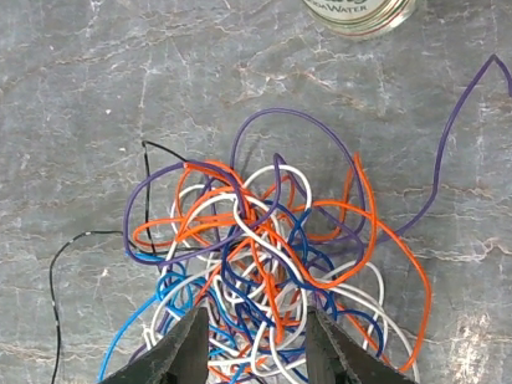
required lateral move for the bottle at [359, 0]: right
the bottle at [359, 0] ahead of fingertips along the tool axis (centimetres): 12.7
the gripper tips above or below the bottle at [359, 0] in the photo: below
